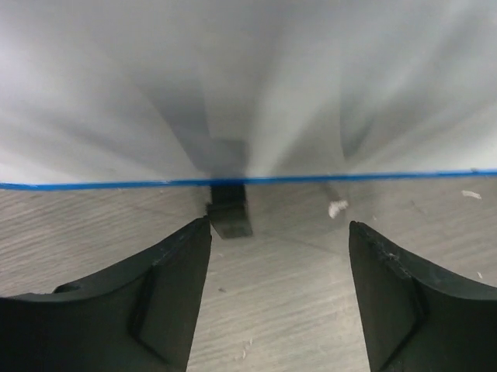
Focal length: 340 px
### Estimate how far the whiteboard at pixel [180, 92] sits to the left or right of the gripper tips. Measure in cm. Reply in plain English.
Looks like 3.7 centimeters to the left.

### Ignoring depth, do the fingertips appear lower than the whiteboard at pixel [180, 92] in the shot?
Yes.

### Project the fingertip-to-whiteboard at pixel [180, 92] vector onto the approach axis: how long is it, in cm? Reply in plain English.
Around 2.8 centimeters forward.

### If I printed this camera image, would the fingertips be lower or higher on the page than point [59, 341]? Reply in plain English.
In the camera image, the fingertips appear higher than point [59, 341].

